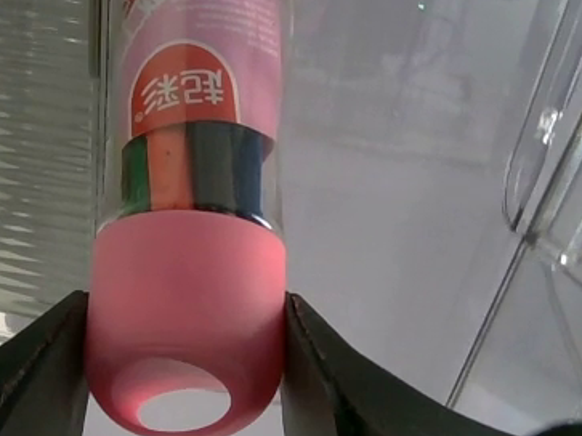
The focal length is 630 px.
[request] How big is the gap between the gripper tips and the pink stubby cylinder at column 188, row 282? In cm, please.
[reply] 3.3
